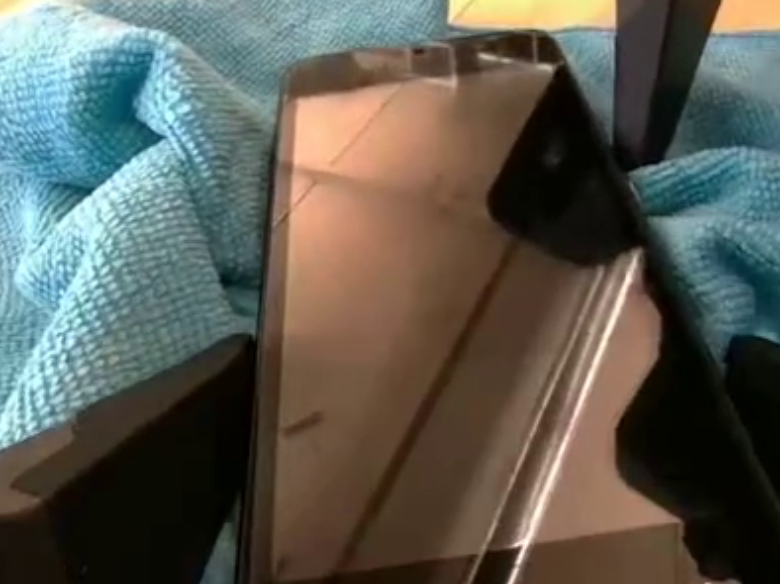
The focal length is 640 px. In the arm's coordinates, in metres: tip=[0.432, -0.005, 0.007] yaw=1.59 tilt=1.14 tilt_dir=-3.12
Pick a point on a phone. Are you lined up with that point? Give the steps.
Phone: pixel (436, 303)
Going straight down, the gripper lands at: (500, 363)
Gap right in the image: about -0.011 m
Gap up in the image: about 0.006 m
Image right, in the arm's axes = (cos(yaw), sin(yaw)) = (cos(1.59), sin(1.59)) = (-0.019, 1.000)
Image up, in the arm's axes = (-sin(yaw), cos(yaw)) = (-1.000, -0.019)
Move = gap right * image right + gap up * image up = -0.011 * (-0.019, 1.000) + 0.006 * (-1.000, -0.019) = (-0.006, -0.011) m
New position = tip + move = (0.432, -0.005) + (-0.006, -0.011) = (0.426, -0.016) m
Distance to move = sqrt((-0.006)^2 + (-0.011)^2) = 0.013 m
Lined up (within 0.02 m)? 0.013 < 0.02, so yes
